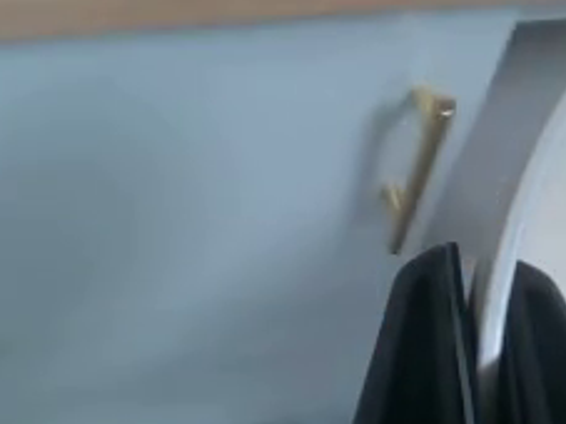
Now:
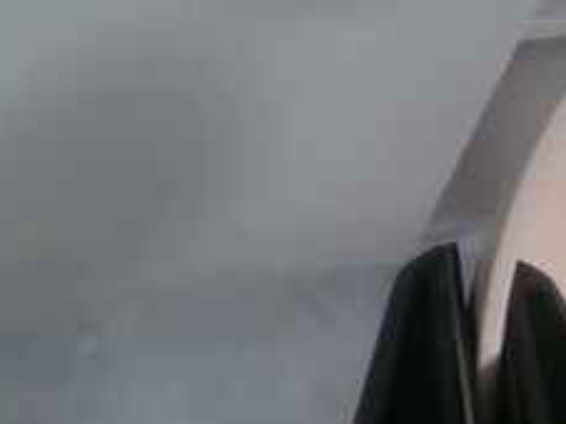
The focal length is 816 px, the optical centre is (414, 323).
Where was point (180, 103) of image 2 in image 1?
[199, 340]
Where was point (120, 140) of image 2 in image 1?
[158, 360]
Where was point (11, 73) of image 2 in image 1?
[103, 339]
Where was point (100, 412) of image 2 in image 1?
out of view
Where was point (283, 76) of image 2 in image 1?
[264, 322]
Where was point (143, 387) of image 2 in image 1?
out of view
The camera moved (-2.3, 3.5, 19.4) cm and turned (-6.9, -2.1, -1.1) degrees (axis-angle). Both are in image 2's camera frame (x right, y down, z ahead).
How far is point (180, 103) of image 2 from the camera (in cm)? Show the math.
Match in image 1: (199, 340)
Lens distortion: small
With the camera's turn undone = (199, 340) rotated by (6.9, 2.1, 1.1) degrees = (230, 238)
Disparity in y = 238 - 103 = 135 px
Pixels from centre = 238 - 323 = -85 px
Depth = (focal length × move down - pixels from centre × move ahead) / disparity = (816 × 3.5 - (-85) × 19.4) / 135 = (2856 - (-1649)) / 135 = 4505 / 135 = 33.4 cm
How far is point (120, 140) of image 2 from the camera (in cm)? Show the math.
Match in image 1: (158, 360)
Lens distortion: small
With the camera's turn undone = (158, 360) rotated by (6.9, 2.1, 1.1) degrees = (190, 257)
Disparity in y = 257 - 140 = 117 px
Pixels from centre = 257 - 323 = -66 px
Depth = (focal length × move down - pixels from centre × move ahead) / disparity = (816 × 3.5 - (-66) × 19.4) / 117 = (2856 - (-1280.4)) / 117 = 4136.4 / 117 = 35.4 cm
